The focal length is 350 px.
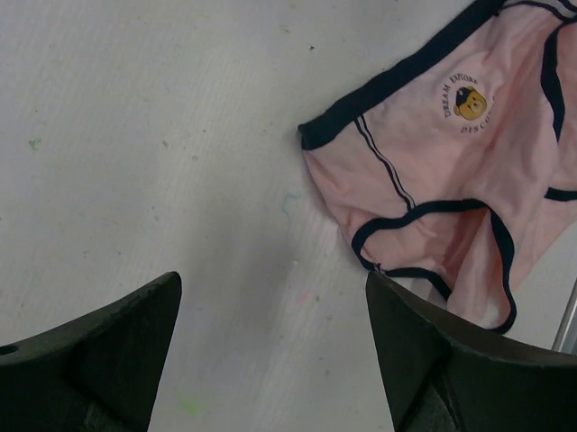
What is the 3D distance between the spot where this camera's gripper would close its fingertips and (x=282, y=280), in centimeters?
7.5

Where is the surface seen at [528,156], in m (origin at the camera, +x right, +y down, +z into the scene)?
(0.130, -0.035, 0.193)

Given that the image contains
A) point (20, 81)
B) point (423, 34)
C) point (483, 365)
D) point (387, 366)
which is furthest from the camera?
point (423, 34)

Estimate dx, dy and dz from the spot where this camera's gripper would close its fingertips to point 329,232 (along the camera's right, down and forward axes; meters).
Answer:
(0.031, -0.016, 0.078)

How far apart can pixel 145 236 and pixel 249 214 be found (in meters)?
0.062

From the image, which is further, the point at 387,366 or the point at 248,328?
the point at 248,328

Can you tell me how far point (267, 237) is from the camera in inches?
8.62

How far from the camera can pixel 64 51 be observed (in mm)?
193

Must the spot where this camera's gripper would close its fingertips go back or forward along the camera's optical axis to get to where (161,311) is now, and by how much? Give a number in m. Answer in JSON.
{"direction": "back", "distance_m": 0.025}

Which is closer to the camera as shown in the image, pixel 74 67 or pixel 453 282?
pixel 74 67

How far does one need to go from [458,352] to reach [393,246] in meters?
0.166

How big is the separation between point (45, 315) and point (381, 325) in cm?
18.8

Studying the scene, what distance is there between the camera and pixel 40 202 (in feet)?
0.638

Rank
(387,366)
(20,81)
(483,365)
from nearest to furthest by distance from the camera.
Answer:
(483,365), (387,366), (20,81)

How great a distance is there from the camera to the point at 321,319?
22.8 centimetres

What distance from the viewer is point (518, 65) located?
220 mm

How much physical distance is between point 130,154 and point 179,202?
0.039 meters

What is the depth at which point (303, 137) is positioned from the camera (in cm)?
20.9

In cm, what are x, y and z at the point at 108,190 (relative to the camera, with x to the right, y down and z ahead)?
(-10.7, -1.6, 20.1)

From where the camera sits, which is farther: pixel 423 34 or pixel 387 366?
pixel 423 34

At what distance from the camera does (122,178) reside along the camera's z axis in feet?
0.663

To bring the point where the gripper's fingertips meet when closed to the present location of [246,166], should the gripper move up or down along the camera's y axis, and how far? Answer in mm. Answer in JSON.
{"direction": "up", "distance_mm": 56}

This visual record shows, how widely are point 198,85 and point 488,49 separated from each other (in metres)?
0.195

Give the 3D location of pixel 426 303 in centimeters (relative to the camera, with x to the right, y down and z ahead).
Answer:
(4.0, 2.6, 10.7)

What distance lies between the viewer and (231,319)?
0.713 ft

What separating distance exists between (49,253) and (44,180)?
4.1cm

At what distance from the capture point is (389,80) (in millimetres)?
223
